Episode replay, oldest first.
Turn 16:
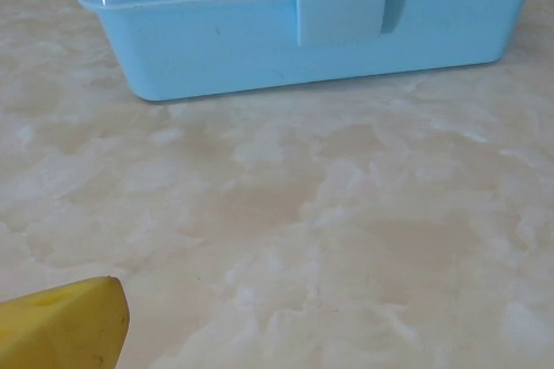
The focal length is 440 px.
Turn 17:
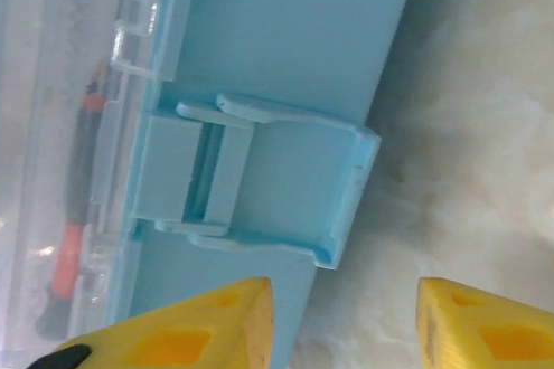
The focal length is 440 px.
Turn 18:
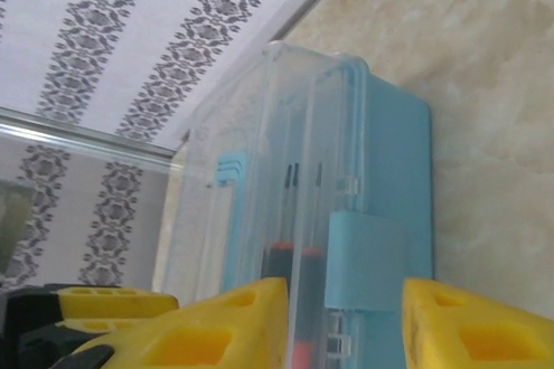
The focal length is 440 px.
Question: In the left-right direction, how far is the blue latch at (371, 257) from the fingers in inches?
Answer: Right: 0.6 in

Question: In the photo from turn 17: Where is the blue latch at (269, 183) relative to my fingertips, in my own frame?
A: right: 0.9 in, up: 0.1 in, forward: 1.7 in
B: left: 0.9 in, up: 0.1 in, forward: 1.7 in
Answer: B

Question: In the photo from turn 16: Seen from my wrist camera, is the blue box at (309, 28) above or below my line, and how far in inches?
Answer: Up: 0.8 in

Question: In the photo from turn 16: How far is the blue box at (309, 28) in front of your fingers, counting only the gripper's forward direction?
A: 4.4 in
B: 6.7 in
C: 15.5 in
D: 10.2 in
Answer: B

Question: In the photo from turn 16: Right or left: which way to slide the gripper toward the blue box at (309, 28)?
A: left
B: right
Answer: A

